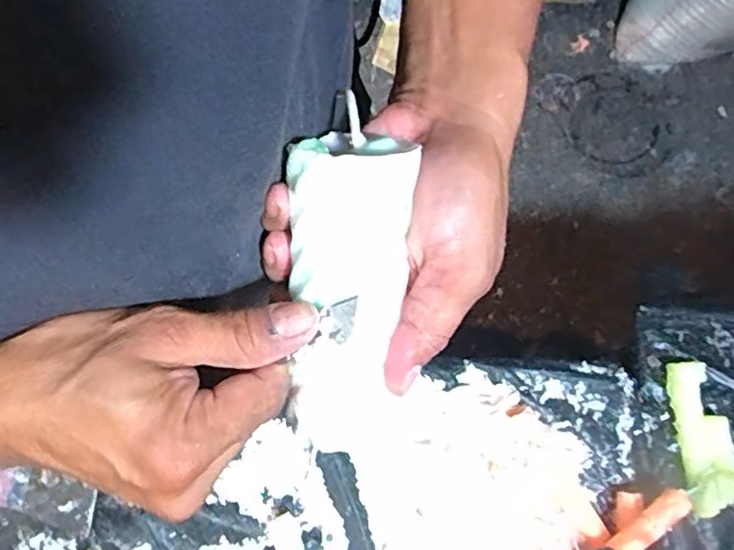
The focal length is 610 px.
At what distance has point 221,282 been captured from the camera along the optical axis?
0.265 m

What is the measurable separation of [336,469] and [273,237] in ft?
1.034

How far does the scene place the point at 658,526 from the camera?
1.621 ft

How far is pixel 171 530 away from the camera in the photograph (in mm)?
497

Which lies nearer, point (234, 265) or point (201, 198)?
point (201, 198)

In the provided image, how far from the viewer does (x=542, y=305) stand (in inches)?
53.17

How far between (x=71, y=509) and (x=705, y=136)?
146.8 cm

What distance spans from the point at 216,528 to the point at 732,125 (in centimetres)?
145.4

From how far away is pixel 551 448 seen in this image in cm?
52.7

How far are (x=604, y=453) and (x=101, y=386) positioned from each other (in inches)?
17.92

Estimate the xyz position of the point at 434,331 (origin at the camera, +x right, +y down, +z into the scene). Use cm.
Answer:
(2.8, 2.4, 26.0)

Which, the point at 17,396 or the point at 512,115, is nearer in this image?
the point at 17,396

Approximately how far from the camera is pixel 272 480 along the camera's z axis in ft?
1.693

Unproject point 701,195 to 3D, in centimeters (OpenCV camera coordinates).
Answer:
(75.0, -17.9, 142.5)

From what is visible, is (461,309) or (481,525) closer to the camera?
(461,309)

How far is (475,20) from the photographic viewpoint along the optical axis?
27.2 centimetres

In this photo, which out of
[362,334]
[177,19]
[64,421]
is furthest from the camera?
[362,334]

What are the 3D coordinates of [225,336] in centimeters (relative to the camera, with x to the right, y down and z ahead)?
(-5.7, 2.4, 24.0)

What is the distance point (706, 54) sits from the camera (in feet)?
4.809

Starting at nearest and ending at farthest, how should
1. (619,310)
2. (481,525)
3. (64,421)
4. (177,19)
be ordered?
(177,19)
(64,421)
(481,525)
(619,310)

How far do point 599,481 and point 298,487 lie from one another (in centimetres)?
25.6

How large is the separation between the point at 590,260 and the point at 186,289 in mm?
1231

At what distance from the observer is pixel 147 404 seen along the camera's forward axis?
218 mm
